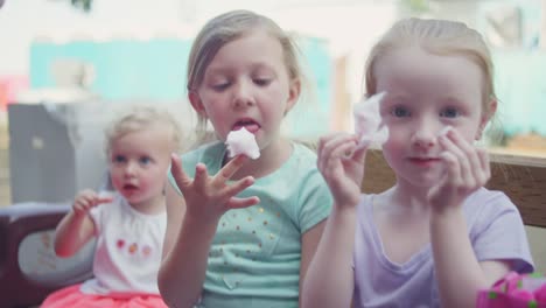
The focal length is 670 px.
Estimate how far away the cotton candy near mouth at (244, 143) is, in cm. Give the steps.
Opposite edges: (225, 142), (257, 143)
Real span ≈ 3.7 cm
Span in pixels = sqrt((257 - 225)^2 + (143 - 142)^2) = 32 px
Depth = focal length * real span / span in pixels = 670 * 3.7 / 32 = 77.5 cm
